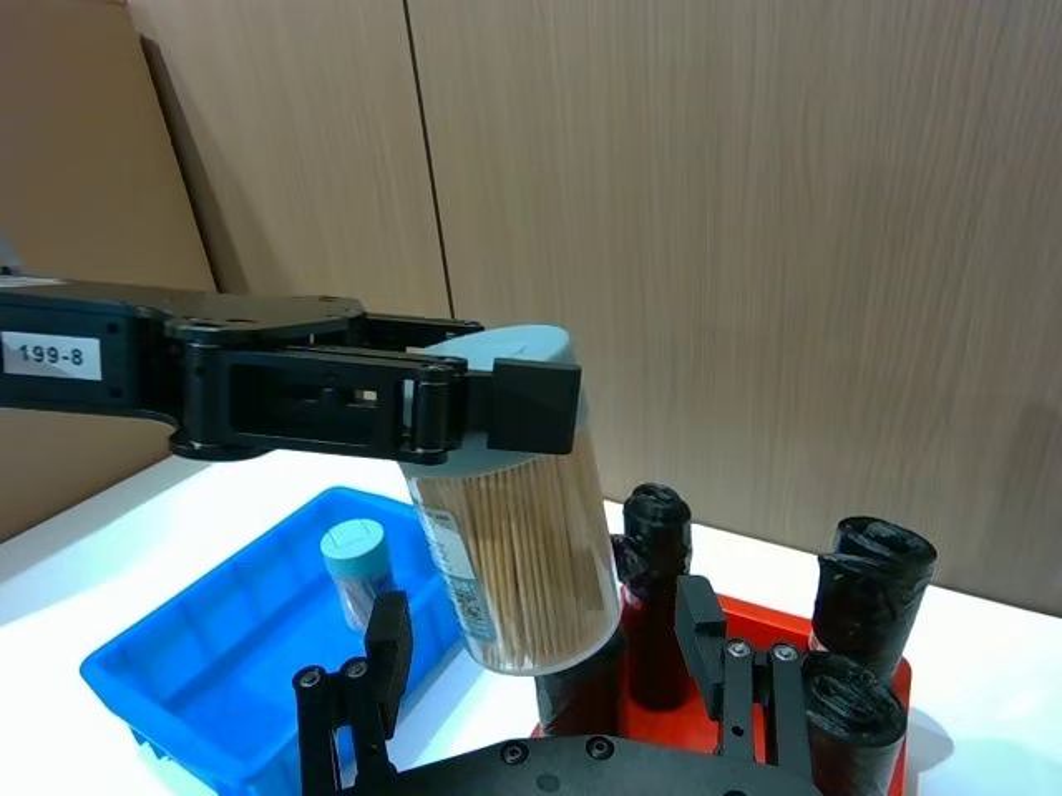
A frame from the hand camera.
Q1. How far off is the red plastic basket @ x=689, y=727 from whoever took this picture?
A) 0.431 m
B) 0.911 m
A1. A)

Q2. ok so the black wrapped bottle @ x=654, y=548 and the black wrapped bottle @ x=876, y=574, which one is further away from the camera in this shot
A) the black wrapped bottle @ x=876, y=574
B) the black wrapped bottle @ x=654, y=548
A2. B)

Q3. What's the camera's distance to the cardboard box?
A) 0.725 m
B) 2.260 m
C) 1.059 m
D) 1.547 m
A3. A)

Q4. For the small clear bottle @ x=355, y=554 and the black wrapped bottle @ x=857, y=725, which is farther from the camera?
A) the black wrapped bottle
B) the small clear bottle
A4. B)

